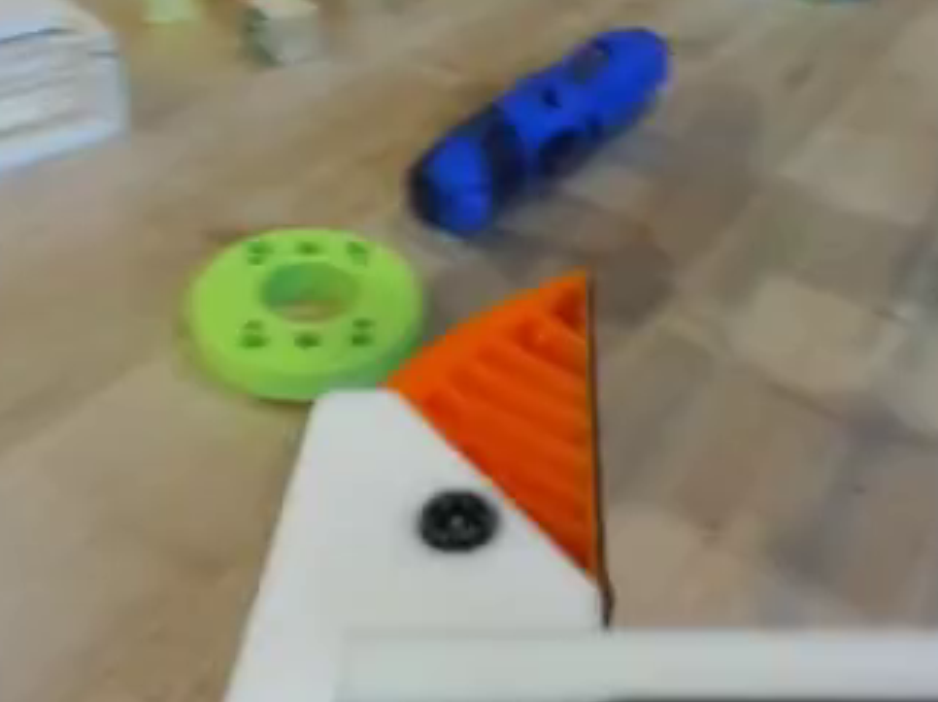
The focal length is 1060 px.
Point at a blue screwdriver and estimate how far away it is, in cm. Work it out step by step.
Location: (546, 123)
Edges: (511, 87), (572, 169)
Span in the image = √((572 - 511)² + (169 - 87)²) = 102 px
Actual span ≈ 5.1 cm
Depth = focal length × actual span / span in the image = 1060 × 5.1 / 102 = 53.0 cm
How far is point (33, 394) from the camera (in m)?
0.38
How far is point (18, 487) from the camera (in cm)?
34.4
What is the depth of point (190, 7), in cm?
61.6
